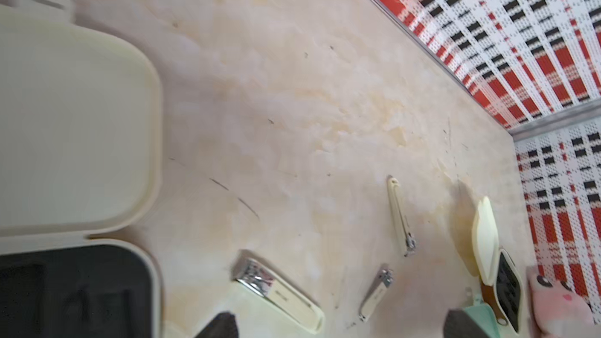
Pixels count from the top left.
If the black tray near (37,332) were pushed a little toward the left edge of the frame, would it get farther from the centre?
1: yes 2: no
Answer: 1: yes
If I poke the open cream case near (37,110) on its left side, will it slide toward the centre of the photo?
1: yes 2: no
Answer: 1: yes
